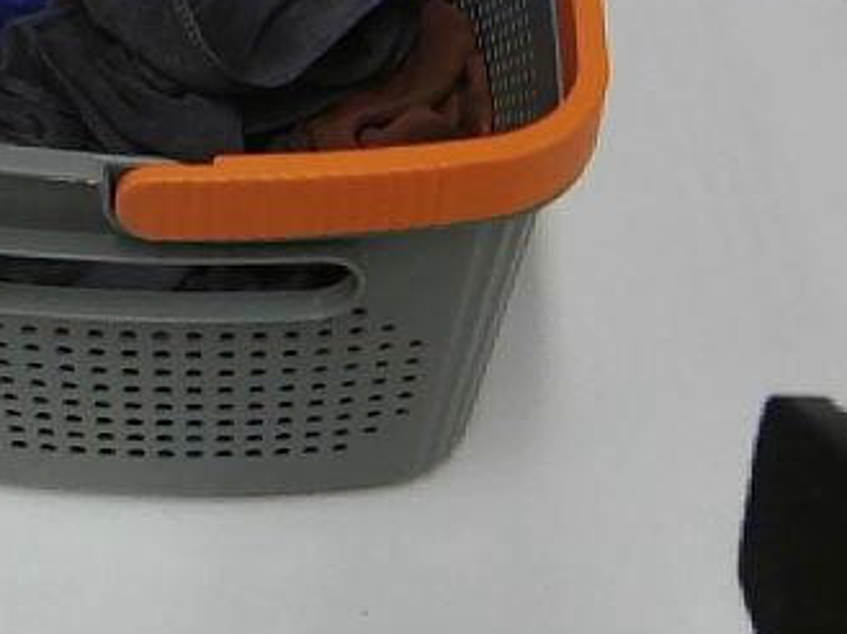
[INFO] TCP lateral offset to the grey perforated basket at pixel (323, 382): right by 0.4 cm
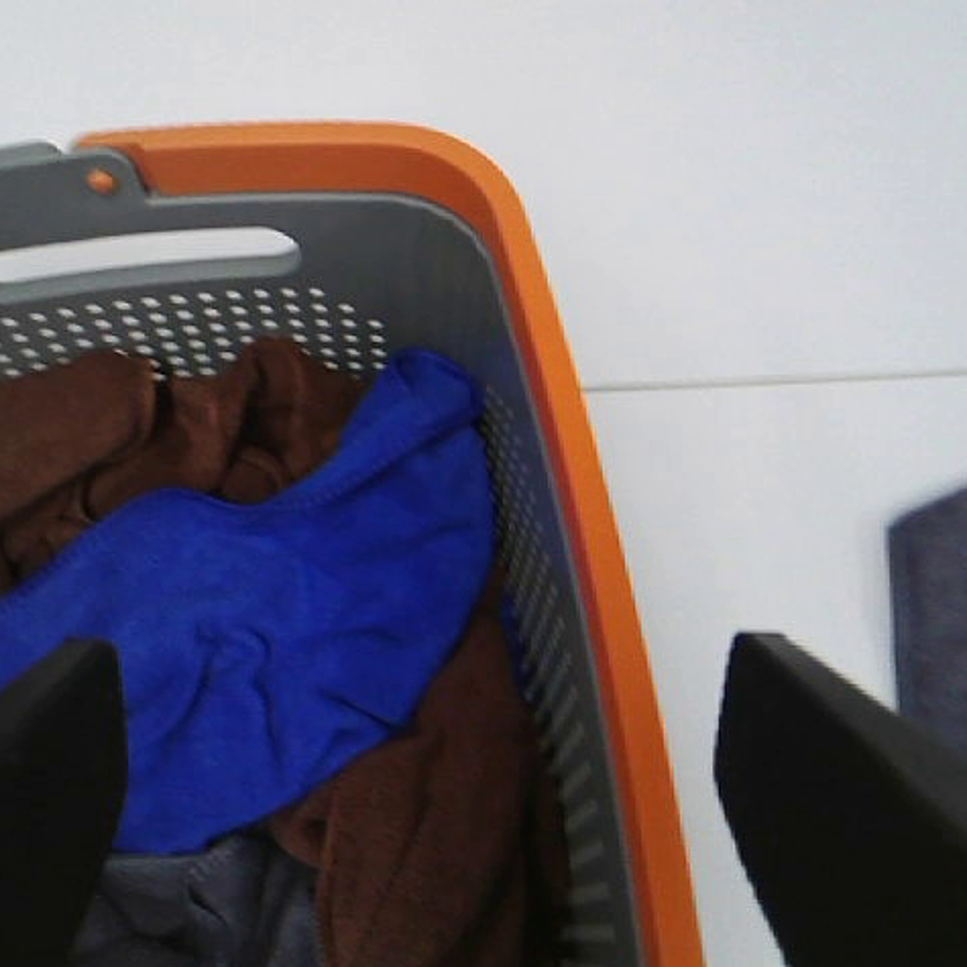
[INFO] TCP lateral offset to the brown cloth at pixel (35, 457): left by 14.3 cm
